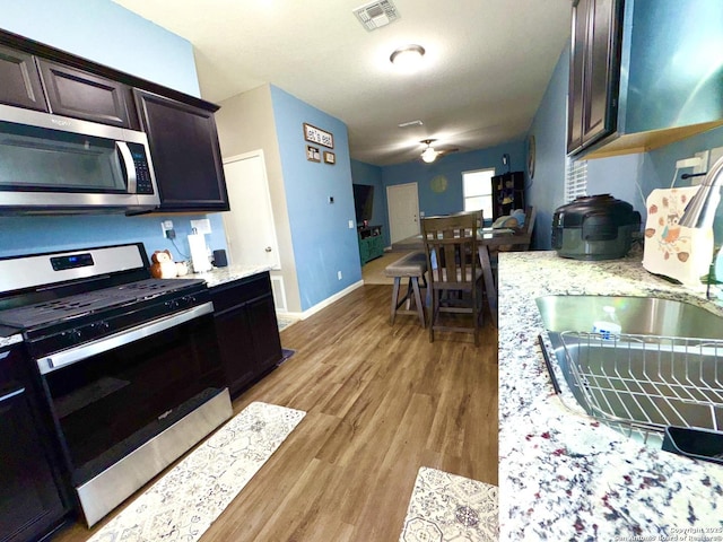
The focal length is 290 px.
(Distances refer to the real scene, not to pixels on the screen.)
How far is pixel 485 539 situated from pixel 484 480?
25 cm

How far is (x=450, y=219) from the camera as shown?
2359 mm

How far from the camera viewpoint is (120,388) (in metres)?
1.32

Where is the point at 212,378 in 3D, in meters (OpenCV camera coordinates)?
(-0.89, 0.64, 1.75)

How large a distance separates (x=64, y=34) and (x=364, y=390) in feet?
8.95

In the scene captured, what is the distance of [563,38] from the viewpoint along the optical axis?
105 inches

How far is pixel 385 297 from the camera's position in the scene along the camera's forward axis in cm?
407

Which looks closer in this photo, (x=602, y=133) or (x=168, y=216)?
(x=602, y=133)

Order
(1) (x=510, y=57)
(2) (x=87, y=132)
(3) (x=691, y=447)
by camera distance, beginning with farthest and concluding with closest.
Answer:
(1) (x=510, y=57) > (2) (x=87, y=132) > (3) (x=691, y=447)

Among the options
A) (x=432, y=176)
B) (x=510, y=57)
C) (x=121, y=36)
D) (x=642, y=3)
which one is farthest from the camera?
(x=432, y=176)

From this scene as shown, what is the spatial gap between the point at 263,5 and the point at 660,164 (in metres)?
2.51

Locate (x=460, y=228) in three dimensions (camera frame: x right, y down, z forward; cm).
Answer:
(81, -35, 241)

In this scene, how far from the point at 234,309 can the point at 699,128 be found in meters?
2.37

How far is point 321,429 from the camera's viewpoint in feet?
5.51

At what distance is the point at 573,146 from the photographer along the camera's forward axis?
1531 mm

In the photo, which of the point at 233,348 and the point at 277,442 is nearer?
the point at 277,442

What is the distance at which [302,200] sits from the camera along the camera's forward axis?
355cm

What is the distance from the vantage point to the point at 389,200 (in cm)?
905

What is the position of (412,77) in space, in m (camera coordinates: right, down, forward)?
(0.56, -2.11, 3.20)

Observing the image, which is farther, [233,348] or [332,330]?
[332,330]

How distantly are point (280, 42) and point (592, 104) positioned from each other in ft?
7.63

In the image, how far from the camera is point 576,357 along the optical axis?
805 millimetres

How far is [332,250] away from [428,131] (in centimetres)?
305
